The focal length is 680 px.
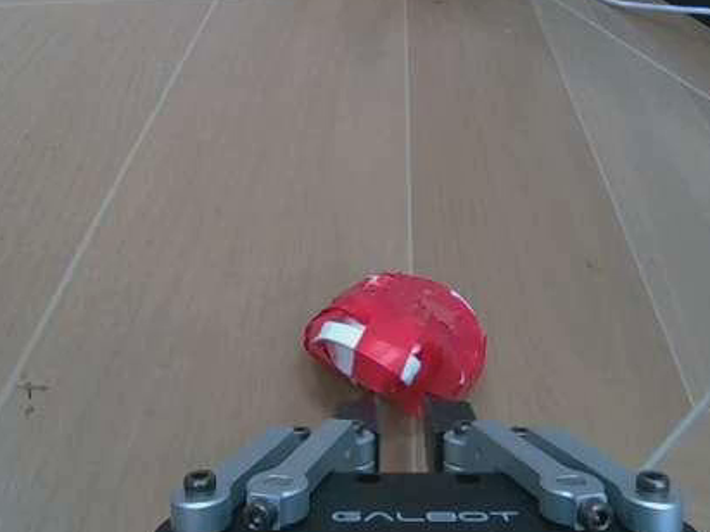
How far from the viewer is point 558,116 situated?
505 mm

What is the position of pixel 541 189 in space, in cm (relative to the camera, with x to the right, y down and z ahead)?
(11.6, -4.8, 41.8)

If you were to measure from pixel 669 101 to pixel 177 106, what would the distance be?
448 mm

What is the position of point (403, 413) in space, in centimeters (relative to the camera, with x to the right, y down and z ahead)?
(1.8, 5.6, 25.7)

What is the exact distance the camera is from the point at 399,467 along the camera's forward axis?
0.797 feet

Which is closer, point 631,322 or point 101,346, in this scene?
point 101,346

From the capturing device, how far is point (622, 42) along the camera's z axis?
0.682m

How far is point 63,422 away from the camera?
22.0 cm

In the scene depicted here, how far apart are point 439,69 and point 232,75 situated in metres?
0.167

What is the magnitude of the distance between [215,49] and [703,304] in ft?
1.083

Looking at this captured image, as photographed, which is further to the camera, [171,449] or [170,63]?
[170,63]

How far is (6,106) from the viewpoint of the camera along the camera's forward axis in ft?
1.070

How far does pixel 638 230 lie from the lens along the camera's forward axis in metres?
0.415

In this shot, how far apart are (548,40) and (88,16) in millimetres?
402

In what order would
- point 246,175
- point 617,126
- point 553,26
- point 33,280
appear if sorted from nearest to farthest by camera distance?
1. point 33,280
2. point 246,175
3. point 617,126
4. point 553,26

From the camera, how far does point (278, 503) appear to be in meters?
0.125

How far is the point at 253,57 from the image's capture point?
43.2 cm

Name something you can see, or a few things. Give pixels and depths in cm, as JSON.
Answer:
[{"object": "red wrapper", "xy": [399, 334], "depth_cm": 24.1}]
